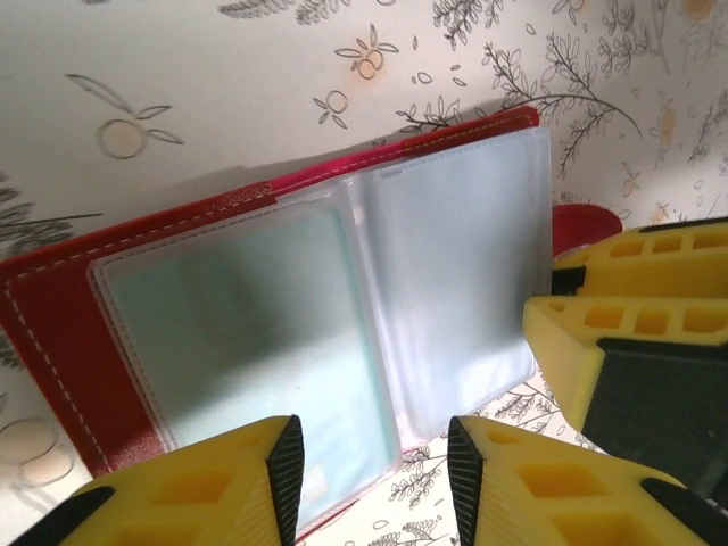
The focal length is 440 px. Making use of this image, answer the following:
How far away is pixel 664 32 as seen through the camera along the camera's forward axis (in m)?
0.196

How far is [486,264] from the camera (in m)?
0.145

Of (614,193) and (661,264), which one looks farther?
(614,193)

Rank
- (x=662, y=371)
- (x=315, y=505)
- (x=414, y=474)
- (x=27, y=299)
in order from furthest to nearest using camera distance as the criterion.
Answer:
(x=414, y=474) > (x=315, y=505) > (x=662, y=371) > (x=27, y=299)

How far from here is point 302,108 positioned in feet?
0.363

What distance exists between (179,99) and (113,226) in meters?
0.031

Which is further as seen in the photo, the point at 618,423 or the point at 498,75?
the point at 498,75

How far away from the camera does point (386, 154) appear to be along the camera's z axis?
0.410ft

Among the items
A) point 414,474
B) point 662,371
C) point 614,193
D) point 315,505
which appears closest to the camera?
point 662,371

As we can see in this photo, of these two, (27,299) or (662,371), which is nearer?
(27,299)

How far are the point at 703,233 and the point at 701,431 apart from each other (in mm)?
64

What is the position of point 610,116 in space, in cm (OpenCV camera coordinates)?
(10.3, -6.7, 18.6)

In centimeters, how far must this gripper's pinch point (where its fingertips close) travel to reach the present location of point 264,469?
3.1

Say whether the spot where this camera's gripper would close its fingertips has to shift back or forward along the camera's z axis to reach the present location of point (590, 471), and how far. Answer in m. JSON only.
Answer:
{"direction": "back", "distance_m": 0.028}

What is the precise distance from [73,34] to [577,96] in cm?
16.5

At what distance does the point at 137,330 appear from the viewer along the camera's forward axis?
0.097 meters

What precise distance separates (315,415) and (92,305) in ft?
0.209

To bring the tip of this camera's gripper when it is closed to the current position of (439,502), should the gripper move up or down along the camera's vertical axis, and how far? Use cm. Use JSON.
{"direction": "down", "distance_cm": 5.8}

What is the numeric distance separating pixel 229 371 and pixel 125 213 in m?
0.043

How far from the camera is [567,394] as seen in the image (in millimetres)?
132

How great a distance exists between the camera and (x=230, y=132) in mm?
102

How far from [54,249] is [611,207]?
210 millimetres

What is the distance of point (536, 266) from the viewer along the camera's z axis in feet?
0.512

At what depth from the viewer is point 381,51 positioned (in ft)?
0.392

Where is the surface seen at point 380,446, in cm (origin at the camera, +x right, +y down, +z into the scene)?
(0.4, 5.6, 14.4)

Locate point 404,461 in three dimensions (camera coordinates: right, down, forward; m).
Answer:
(0.013, 0.068, 0.160)

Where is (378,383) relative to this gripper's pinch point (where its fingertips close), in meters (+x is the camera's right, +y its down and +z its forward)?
(0.001, -0.001, 0.041)
